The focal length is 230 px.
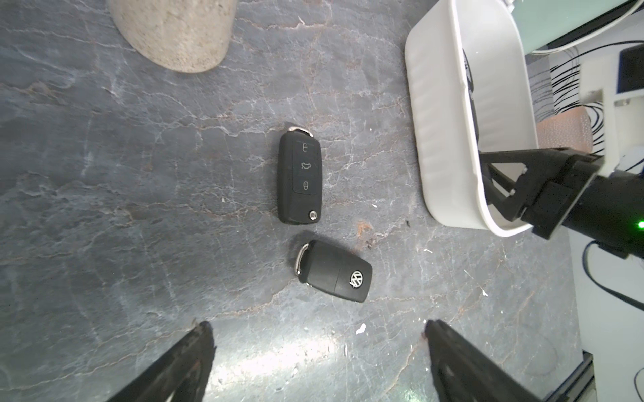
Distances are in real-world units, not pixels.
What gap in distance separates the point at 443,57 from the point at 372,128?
0.09 metres

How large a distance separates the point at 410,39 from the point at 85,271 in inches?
12.68

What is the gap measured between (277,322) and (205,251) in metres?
0.07

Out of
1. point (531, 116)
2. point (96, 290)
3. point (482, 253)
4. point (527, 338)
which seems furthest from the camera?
point (527, 338)

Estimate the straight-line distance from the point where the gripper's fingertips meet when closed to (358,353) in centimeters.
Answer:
12.6

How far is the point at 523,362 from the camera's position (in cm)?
35.2

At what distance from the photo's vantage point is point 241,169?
157 millimetres

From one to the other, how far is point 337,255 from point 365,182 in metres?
0.08

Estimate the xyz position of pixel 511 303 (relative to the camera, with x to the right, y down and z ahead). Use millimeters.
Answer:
(297, 145, 348)

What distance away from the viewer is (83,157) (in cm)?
11.7

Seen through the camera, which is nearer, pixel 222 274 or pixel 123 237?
pixel 123 237

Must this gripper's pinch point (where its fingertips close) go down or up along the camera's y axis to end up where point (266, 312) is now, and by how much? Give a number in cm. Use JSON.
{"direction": "down", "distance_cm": 2.1}

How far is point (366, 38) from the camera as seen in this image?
0.768 feet

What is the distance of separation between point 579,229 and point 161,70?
34.8 cm

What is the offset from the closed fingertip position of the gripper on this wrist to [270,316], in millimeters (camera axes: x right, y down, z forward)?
(-34, 24, 63)

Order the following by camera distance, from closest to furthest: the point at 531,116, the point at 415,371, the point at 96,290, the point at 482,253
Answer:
the point at 96,290 < the point at 415,371 < the point at 531,116 < the point at 482,253

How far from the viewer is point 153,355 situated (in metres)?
0.12

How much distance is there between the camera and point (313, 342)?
17.3 centimetres

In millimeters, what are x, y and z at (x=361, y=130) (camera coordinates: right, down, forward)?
(41, -66, 218)

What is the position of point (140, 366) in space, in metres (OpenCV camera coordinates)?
(-0.096, 0.082, 0.121)

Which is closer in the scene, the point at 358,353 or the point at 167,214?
the point at 167,214

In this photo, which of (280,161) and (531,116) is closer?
(280,161)

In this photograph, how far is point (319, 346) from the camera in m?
0.17

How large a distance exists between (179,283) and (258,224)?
0.06 meters

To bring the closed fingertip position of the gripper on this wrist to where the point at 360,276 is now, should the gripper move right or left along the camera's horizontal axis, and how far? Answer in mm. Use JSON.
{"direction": "right", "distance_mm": 32}

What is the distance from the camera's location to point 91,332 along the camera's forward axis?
0.369 ft

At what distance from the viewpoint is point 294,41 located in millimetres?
189
